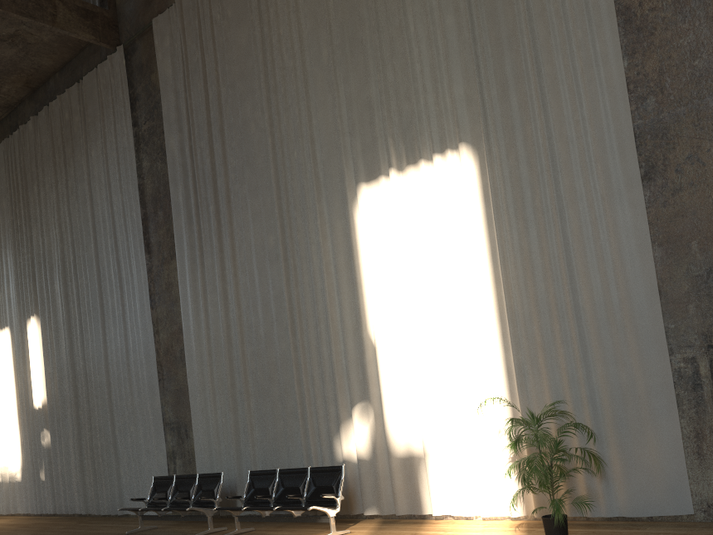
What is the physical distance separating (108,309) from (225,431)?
162 inches

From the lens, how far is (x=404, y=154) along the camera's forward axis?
31.0ft

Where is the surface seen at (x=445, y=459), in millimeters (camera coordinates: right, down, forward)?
(1081, 2315, 8647)

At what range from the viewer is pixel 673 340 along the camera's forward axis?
7.26m

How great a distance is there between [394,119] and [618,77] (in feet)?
9.40

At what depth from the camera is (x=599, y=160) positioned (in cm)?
776

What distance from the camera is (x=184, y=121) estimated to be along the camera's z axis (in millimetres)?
12539

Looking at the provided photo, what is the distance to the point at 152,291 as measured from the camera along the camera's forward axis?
13225mm

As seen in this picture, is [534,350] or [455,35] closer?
[534,350]

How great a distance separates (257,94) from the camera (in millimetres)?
11363

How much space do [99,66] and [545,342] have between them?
1061 cm

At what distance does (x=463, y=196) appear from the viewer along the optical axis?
29.1 feet

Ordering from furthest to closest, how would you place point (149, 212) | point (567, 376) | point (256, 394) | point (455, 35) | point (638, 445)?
point (149, 212) > point (256, 394) > point (455, 35) > point (567, 376) > point (638, 445)

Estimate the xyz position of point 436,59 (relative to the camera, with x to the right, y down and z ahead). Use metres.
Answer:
(0.95, -2.47, 9.24)

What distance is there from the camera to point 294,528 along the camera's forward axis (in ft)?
30.9

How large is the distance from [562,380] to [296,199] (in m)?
4.72

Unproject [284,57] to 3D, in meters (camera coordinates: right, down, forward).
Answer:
(-1.05, -3.01, 11.09)

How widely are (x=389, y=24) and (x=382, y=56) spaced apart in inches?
15.4

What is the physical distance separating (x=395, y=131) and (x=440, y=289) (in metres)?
2.17

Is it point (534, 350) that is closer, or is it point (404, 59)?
point (534, 350)

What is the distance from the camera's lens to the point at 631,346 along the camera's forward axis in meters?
7.37

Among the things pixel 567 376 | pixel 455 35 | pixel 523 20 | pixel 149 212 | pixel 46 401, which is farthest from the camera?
pixel 46 401

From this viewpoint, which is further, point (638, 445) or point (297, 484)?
point (297, 484)
